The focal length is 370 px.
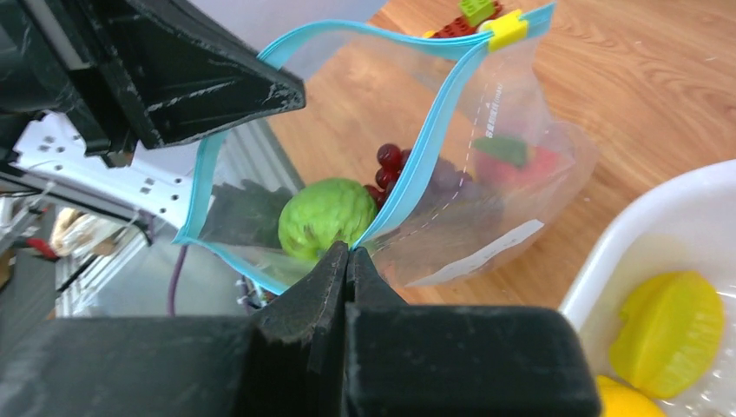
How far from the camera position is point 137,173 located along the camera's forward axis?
37.6 cm

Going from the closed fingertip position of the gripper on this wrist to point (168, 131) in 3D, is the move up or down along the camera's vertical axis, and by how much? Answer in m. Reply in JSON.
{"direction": "up", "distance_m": 0.056}

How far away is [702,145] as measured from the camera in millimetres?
327

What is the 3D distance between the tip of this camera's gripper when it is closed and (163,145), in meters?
0.113

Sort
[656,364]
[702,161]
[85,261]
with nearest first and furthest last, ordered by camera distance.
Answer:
[656,364]
[702,161]
[85,261]

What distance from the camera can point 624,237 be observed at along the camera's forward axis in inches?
8.26

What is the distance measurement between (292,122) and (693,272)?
1.754 feet

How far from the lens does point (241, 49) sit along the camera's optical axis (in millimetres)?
183

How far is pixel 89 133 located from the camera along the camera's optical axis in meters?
0.159

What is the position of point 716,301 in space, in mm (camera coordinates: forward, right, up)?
(257, 245, -66)

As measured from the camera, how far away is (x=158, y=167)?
384 mm

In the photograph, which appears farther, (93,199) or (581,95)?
(93,199)

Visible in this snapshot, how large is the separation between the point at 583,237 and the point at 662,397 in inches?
5.43

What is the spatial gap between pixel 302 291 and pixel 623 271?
0.312 m

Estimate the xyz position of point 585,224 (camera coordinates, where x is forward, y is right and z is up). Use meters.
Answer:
(0.350, 0.209, -0.017)

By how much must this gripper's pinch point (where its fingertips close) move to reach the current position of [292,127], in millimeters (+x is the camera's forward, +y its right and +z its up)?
(464, -113, 148)

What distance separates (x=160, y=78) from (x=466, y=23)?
41.4cm

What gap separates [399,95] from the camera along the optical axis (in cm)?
52.3

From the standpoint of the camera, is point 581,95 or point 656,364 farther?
point 581,95

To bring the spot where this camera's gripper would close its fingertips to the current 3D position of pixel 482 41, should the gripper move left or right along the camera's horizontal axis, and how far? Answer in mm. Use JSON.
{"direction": "right", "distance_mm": 51}

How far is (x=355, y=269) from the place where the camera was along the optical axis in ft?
0.363

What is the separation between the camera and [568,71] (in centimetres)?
41.3

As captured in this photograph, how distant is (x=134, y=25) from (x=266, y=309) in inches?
5.56

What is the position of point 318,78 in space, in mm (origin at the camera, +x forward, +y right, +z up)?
(625, -76, 214)

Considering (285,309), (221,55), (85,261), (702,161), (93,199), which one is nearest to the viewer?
(285,309)

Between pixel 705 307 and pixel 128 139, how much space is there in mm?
369
